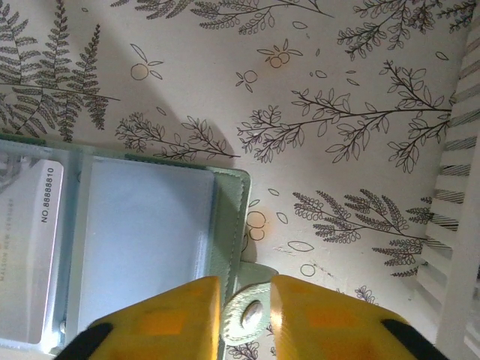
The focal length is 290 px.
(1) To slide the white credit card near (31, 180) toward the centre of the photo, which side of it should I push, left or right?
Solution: Left.
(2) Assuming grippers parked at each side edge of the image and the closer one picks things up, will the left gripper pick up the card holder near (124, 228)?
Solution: Yes.
